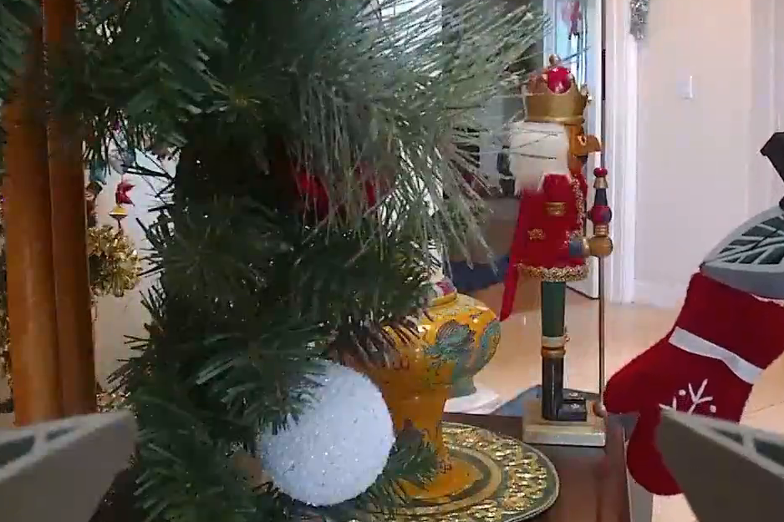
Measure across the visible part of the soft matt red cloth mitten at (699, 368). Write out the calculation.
Real span ≈ 11.0 cm
Opposite edges: (627, 458), (757, 297)
Apparent span = sqrt((757 - 627)^2 + (458 - 297)^2) = 207 px
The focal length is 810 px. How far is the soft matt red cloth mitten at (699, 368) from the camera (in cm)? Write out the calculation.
Distance from the camera = focal length * real span / apparent span = 810 * 11.0 / 207 = 43.0 cm
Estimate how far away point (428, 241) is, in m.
0.354
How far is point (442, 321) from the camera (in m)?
0.642
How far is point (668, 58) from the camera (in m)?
3.987
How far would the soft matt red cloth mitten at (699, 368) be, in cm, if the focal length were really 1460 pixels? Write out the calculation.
Distance from the camera = focal length * real span / apparent span = 1460 * 11.0 / 207 = 77.6 cm
